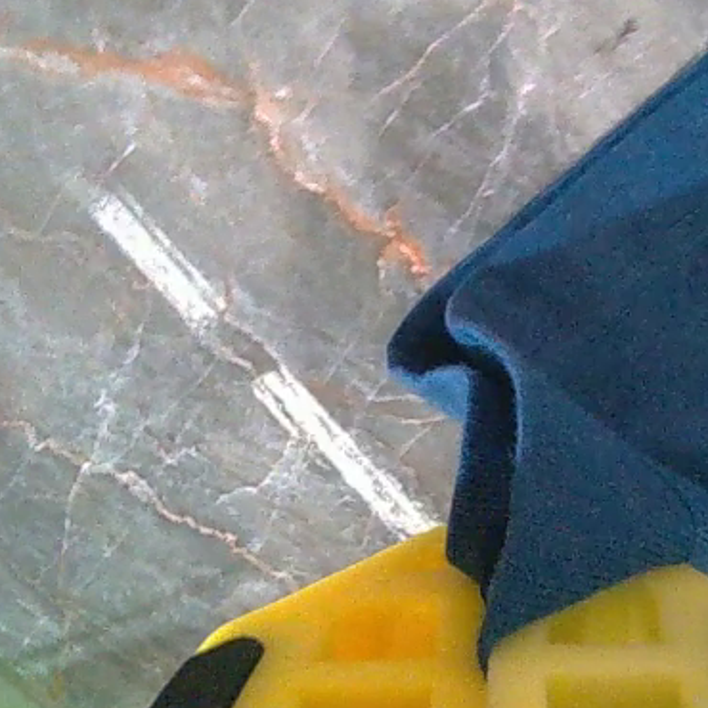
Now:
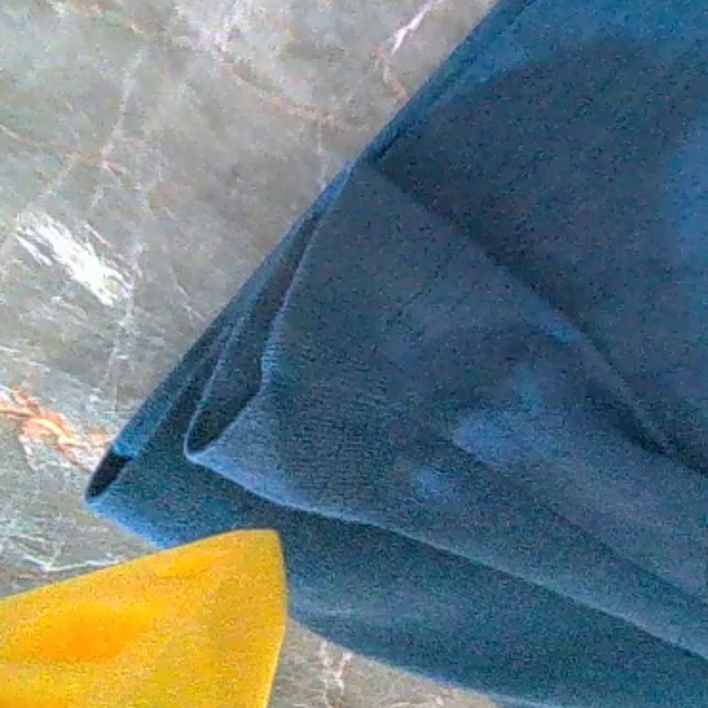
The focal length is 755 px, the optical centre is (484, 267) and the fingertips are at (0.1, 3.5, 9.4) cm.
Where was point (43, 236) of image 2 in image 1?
[447, 66]
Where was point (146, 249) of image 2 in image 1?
[534, 90]
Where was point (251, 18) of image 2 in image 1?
out of view
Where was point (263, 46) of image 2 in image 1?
out of view
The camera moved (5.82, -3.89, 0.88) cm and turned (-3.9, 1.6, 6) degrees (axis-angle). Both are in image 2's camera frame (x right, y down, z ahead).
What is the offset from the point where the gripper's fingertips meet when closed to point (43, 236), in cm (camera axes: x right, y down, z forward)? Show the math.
Same point in image 1: (447, 66)
Lens distortion: small
Corrected for the turn = (447, 66) rotated by (3.9, -1.6, -6) degrees = (401, 16)
Parallax in x = 401 − 43 = 358 px
Pixels from centre = 401 − 484 = -83 px
Depth = (focal length × move right − pixels from centre × move ahead) ÷ parallax = (755 × 5.82 − (-83) × 0.88) ÷ 358 = (4394.1 − (-73.04)) ÷ 358 = 4467.14 ÷ 358 = 12.5 cm
Right of the camera = (x − centre x) × depth ÷ focal length = (43 − 484) × 12.5 ÷ 755 = -7.3 cm
Down from the camera = (y − centre y) × depth ÷ focal length = (236 − 267) × 12.5 ÷ 755 = -0.5 cm
From the fingertips = (right, down, depth) − fingertips = (-7.3, -0.5, 12.5) − (0.1, 3.5, 9.4) = (-7.4, -4.0, 3.1) cm
Is that point where the fingertips would close? no
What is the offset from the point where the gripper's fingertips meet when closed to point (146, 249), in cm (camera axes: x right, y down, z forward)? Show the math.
Same point in image 1: (534, 90)
Lens distortion: small
Corrected for the turn = (534, 90) rotated by (3.9, -1.6, -6) degrees = (492, 32)
Parallax in x = 492 − 146 = 346 px
Pixels from centre = 492 − 484 = 8 px
Depth = (focal length × move right − pixels from centre × move ahead) ÷ parallax = (755 × 5.82 − 8 × 0.88) ÷ 346 = (4394.1 − 7.04) ÷ 346 = 4387.06 ÷ 346 = 12.7 cm
Right of the camera = (x − centre x) × depth ÷ focal length = (146 − 484) × 12.7 ÷ 755 = -5.7 cm
Down from the camera = (y − centre y) × depth ÷ focal length = (249 − 267) × 12.7 ÷ 755 = -0.3 cm
From the fingertips = (right, down, depth) − fingertips = (-5.7, -0.3, 12.7) − (0.1, 3.5, 9.4) = (-5.8, -3.8, 3.3) cm
Is that point where the fingertips would close? no
